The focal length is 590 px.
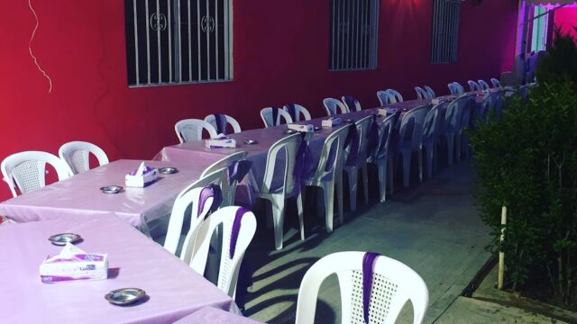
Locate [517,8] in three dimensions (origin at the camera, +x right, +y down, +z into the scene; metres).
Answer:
(5.92, -3.96, 15.30)

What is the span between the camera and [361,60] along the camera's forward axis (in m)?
8.89

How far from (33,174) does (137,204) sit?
1280 mm

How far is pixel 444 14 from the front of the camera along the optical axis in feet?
37.2

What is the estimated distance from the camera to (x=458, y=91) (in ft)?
33.3

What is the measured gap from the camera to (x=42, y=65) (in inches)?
178

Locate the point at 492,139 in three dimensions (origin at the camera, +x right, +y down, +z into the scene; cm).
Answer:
(110, -12, 320)

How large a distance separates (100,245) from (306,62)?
5651 millimetres

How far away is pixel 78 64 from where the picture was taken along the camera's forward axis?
4.77 metres

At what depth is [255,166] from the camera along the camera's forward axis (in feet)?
13.2

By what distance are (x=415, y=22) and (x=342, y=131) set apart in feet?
20.4

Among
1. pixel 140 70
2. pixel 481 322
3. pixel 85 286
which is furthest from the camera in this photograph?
pixel 140 70

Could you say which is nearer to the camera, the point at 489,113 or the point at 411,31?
the point at 489,113

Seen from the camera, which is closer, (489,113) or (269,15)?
(489,113)

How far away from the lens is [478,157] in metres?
3.29

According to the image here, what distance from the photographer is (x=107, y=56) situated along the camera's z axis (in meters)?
4.98

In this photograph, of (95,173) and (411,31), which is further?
(411,31)

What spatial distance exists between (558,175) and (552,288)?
0.70m

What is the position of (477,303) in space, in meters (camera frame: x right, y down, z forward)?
(1.02, 0.76, 3.20)

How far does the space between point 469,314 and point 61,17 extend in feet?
11.9

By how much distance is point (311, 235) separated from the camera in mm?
4445

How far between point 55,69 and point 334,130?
2.33 meters

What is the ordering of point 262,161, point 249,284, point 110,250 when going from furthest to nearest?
point 262,161 > point 249,284 > point 110,250
